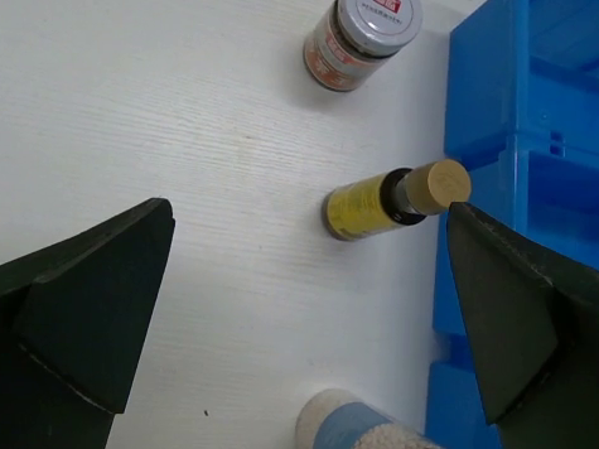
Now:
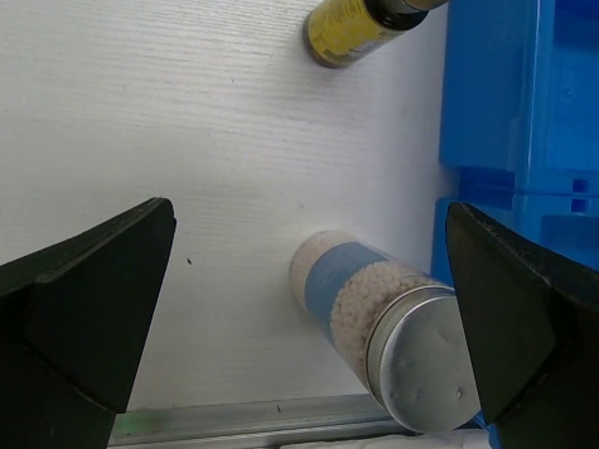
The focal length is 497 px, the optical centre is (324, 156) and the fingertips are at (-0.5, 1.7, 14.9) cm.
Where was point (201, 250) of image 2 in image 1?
[217, 402]
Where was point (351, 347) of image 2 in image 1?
out of view
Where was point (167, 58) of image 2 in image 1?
[207, 226]
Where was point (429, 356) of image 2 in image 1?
out of view
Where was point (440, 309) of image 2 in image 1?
out of view
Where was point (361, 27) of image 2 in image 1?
[375, 218]
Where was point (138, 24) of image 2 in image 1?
[188, 197]
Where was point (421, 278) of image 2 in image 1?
[422, 441]
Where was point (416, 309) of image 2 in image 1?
out of view
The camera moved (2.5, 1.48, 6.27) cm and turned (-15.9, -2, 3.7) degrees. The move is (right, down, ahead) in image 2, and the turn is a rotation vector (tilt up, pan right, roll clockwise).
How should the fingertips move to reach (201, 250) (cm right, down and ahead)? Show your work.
Same point in image 1: (217, 402)
Lens distortion: small
With the camera's turn undone = (217, 402) rotated by (15.9, 2, -3.7) degrees = (254, 252)
Parallax in x = 254 − 201 = 53 px
Pixels from centre = 254 − 324 = -70 px
Depth = (focal length × move right − pixels from centre × move ahead) / parallax = (497 × 2.5 − (-70) × 6.27) / 53 = (1242.5 − (-438.9)) / 53 = 1681.4 / 53 = 31.7 cm
Right of the camera = (x − centre x) × depth / focal length = (201 − 324) × 31.7 / 497 = -7.8 cm
Down from the camera = (y − centre y) × depth / focal length = (250 − 156) × 31.7 / 497 = 6.0 cm
Offset = (right, down, depth) − fingertips = (-7.8, 6.0, 31.7) − (-0.5, 1.7, 14.9) = (-7.3, 4.3, 16.8) cm
If I closed now, would that point be between the fingertips? no
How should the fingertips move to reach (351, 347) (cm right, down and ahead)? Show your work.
Same point in image 1: out of view, so can't triangulate
Depth by eye ≈ 21.9 cm
Right of the camera = (x − centre x) × depth / focal length = (351 − 324) × 21.9 / 497 = 1.2 cm
Down from the camera = (y − centre y) × depth / focal length = (347 − 156) × 21.9 / 497 = 8.4 cm
Offset = (right, down, depth) − fingertips = (1.2, 8.4, 21.9) − (-0.5, 1.7, 14.9) = (1.7, 6.7, 7.0) cm
If I closed now, would that point be between the fingertips? no
